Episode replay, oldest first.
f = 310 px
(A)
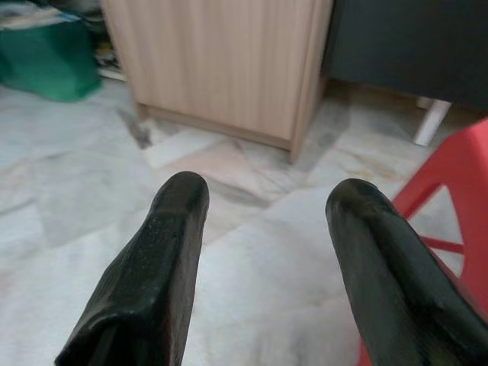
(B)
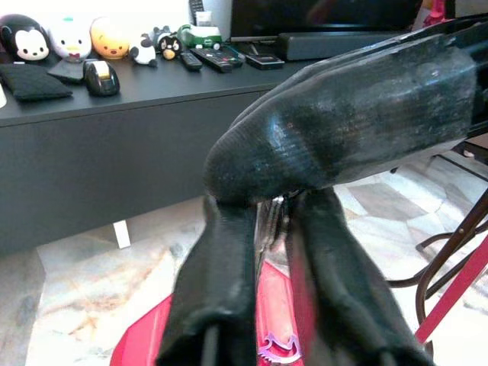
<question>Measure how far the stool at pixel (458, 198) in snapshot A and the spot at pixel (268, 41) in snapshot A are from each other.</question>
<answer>Just about 532 mm.</answer>
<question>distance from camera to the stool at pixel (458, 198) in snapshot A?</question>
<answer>381 mm from the camera.</answer>
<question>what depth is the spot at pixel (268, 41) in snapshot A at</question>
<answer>I'd say 721 mm.</answer>
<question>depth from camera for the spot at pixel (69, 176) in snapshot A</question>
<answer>About 910 mm.</answer>
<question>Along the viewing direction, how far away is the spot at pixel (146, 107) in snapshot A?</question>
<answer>1064 mm from the camera.</answer>
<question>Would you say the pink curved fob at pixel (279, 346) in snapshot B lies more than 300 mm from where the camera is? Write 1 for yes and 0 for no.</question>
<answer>1</answer>
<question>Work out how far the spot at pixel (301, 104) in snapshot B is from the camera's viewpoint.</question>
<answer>65 mm or so.</answer>
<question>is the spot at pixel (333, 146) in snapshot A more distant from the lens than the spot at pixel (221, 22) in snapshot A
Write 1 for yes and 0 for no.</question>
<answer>1</answer>
